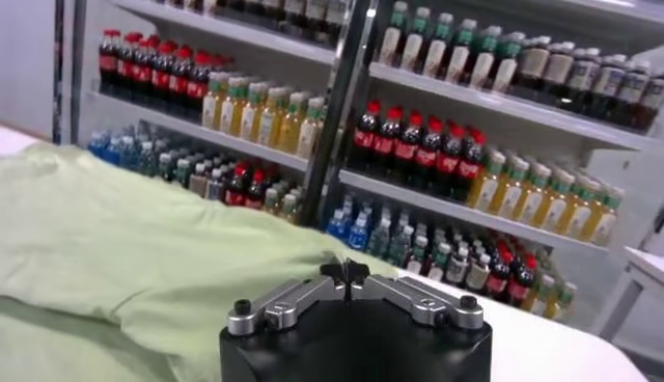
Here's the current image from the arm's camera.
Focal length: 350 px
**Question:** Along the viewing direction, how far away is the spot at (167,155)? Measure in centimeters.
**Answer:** roughly 129.2 cm

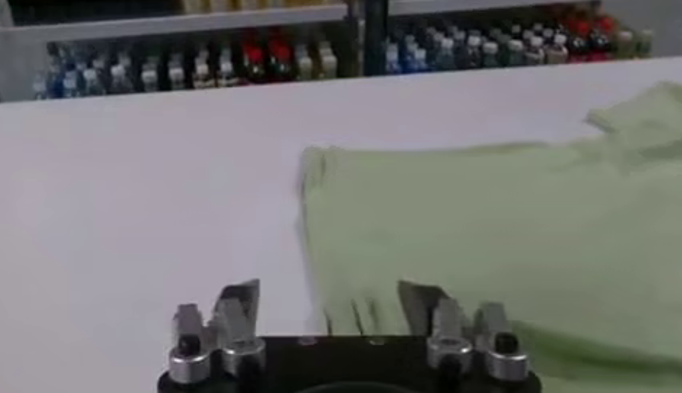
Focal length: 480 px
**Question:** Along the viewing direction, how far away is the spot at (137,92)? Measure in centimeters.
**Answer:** roughly 130.5 cm

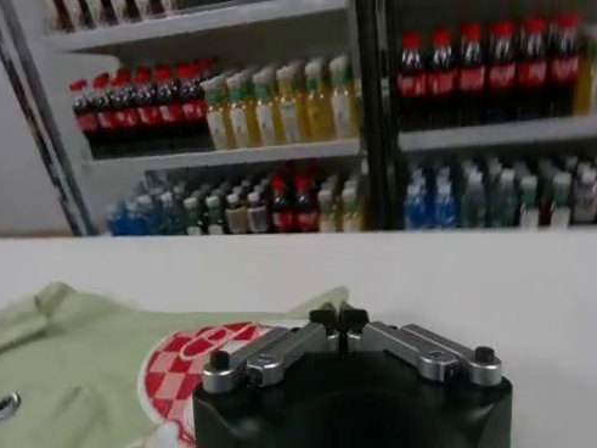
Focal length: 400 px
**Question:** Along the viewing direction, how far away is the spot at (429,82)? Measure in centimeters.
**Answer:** roughly 99.0 cm

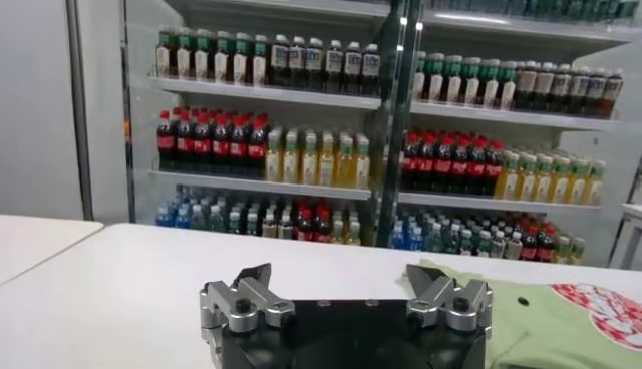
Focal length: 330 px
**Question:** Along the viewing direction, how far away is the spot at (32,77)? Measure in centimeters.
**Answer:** roughly 177.4 cm

